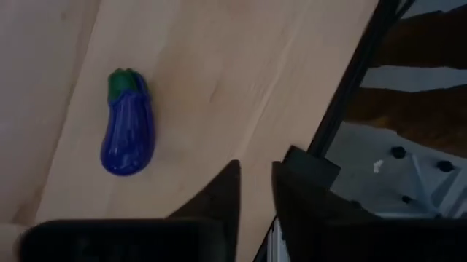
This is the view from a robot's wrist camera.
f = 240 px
The depth of the eggplant is sixteen centimetres.
The overall length of the eggplant works out to seven centimetres.
